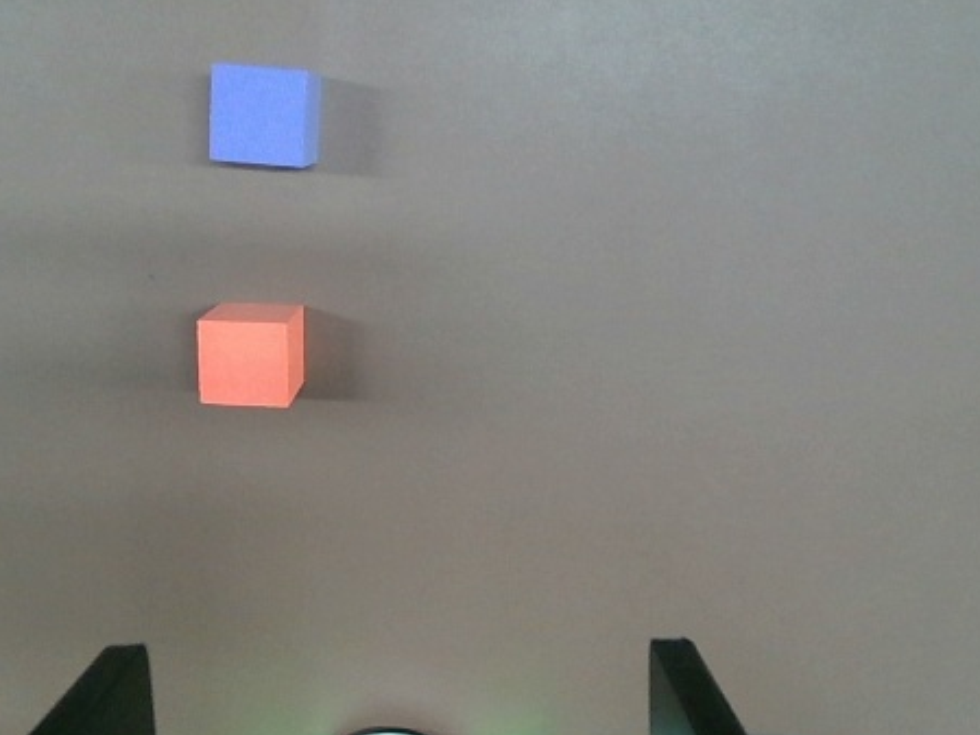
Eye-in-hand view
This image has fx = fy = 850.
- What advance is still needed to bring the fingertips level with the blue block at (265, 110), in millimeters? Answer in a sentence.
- Measured along the approach axis, the fingertips are short of the blue block at (265, 110) by 387 millimeters.
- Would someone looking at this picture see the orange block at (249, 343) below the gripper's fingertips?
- No.
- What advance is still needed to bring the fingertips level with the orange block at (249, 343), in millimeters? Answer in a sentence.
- Measured along the approach axis, the fingertips are short of the orange block at (249, 343) by 414 millimeters.
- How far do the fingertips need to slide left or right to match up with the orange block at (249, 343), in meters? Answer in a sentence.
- The horizontal offset in the image from the tool tip to the orange block at (249, 343) is 0.126 meters left.
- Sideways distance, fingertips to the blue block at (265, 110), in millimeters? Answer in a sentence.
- Compared with the fingertips, the blue block at (265, 110) sits off to the side by 106 millimeters left.
